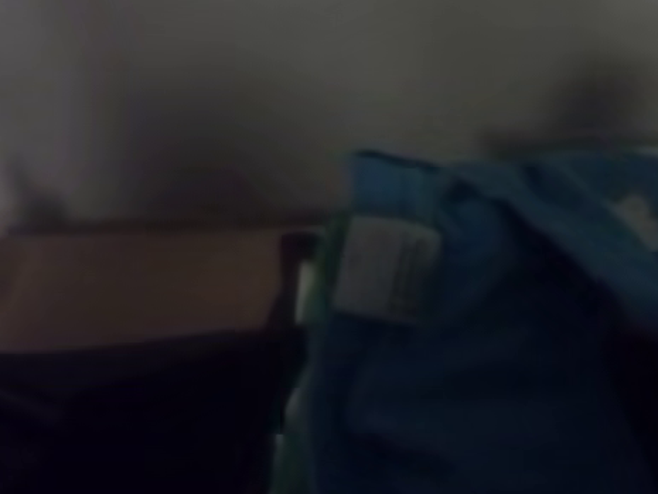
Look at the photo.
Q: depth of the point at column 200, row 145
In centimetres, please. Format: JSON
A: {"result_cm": 61.7}
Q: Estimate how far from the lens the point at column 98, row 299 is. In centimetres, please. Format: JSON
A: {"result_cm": 51.1}
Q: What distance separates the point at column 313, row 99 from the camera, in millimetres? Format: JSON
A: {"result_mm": 522}
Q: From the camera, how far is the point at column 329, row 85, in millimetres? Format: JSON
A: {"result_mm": 503}
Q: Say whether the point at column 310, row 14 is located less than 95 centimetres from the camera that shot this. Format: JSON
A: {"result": true}
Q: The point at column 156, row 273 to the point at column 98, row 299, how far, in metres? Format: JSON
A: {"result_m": 0.084}
